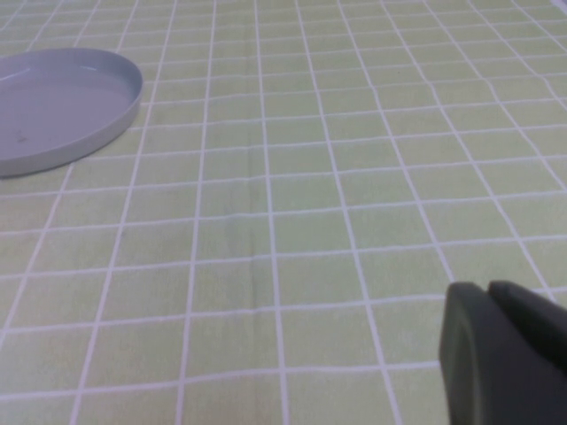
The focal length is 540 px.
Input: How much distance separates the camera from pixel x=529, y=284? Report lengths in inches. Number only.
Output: 12.3
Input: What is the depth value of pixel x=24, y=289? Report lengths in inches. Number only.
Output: 12.7
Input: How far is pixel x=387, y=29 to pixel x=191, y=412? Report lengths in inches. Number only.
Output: 18.6
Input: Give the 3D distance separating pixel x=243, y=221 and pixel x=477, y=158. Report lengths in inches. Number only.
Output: 7.3
